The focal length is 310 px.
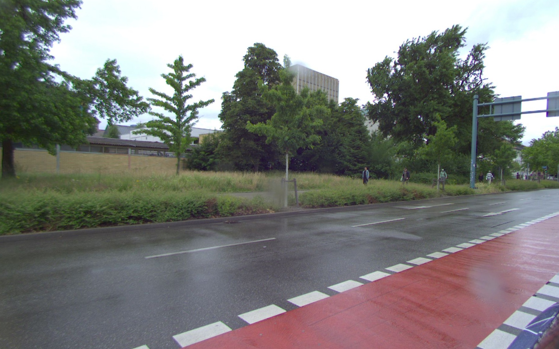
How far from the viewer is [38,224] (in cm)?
752

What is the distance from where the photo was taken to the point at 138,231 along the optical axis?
8308 mm

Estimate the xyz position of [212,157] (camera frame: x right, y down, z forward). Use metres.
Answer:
(-6.83, -1.70, 32.13)

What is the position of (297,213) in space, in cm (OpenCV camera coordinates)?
(68, 146, 1208)

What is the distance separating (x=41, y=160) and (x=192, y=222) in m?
21.2

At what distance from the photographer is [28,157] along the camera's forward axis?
23201 millimetres

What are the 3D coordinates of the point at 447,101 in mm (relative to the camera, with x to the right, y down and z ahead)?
(18564, -7776, 34486)

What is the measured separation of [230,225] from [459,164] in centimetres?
3801

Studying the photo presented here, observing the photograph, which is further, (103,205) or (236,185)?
(236,185)

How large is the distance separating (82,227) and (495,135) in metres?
55.9

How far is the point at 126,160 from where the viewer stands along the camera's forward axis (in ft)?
91.9

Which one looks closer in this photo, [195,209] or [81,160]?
[195,209]

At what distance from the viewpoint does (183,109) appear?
20.6 m

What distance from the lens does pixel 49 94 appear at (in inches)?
642

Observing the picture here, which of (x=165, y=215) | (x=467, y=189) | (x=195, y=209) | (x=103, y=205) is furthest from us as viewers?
(x=467, y=189)

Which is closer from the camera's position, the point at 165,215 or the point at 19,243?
the point at 19,243

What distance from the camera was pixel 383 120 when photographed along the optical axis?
38.0 metres

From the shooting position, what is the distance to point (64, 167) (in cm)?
2479

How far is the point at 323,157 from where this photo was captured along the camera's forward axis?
36.9 metres

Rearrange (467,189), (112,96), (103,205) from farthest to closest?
1. (467,189)
2. (112,96)
3. (103,205)

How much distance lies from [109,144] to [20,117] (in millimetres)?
13210

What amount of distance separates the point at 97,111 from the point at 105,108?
1.61ft

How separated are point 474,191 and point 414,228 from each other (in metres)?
18.4
